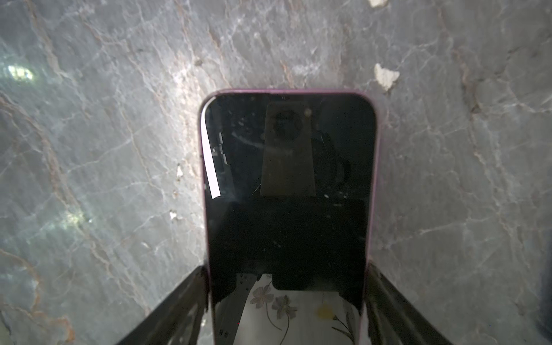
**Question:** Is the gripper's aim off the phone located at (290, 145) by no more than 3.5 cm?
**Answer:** nope

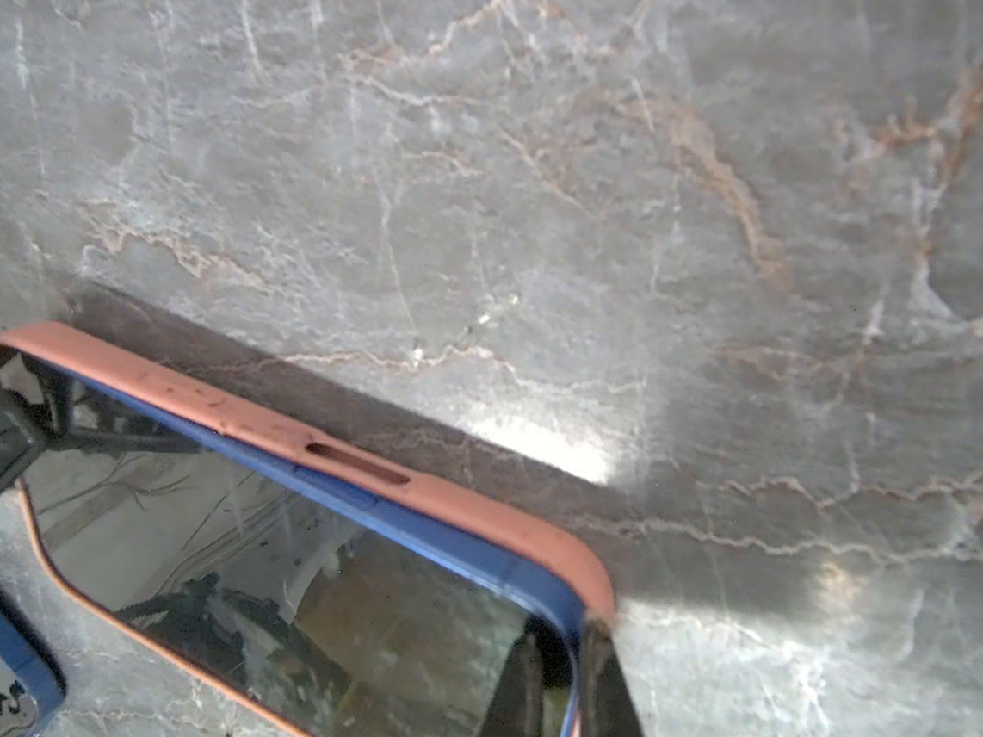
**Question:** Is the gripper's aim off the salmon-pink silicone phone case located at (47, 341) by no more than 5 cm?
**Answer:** nope

